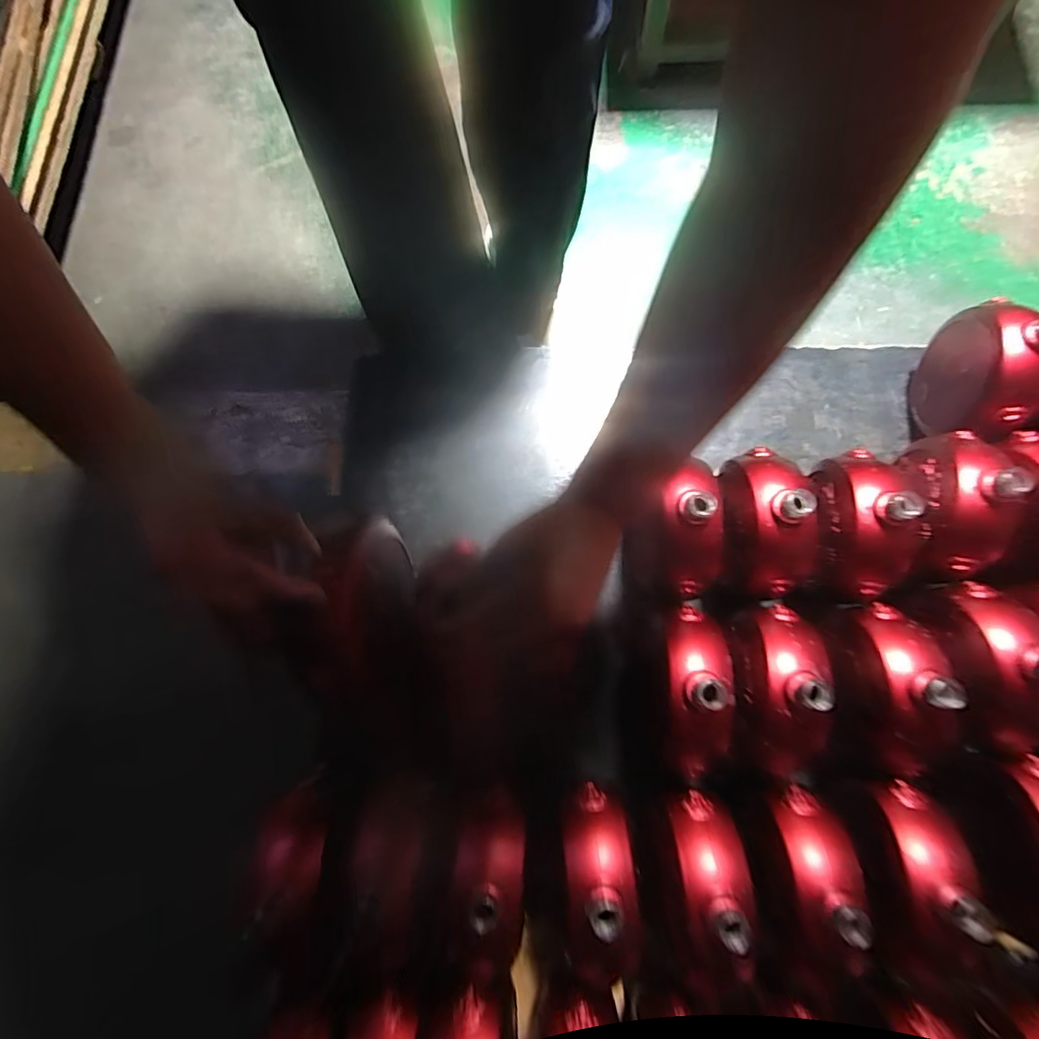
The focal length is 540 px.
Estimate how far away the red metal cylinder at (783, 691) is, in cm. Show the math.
Edges: (777, 600), (791, 782)
Physical size ≈ 15.0 cm
Apparent size = √((791 - 777)² + (782 - 600)²) = 183 px
Depth = focal length × physical size / apparent size = 540 × 15.0 / 183 = 44.3 cm
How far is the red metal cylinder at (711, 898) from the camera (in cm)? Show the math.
Edges: (697, 790), (727, 982)
Physical size ≈ 14.7 cm
Apparent size = √((727 - 697)² + (982 - 790)²) = 194 px
Depth = focal length × physical size / apparent size = 540 × 14.7 / 194 = 40.9 cm
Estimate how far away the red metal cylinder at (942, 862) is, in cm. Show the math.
Edges: (897, 780), (956, 944)
Physical size ≈ 13.1 cm
Apparent size = √((956 - 897)² + (944 - 780)²) = 174 px
Depth = focal length × physical size / apparent size = 540 × 13.1 / 174 = 40.7 cm
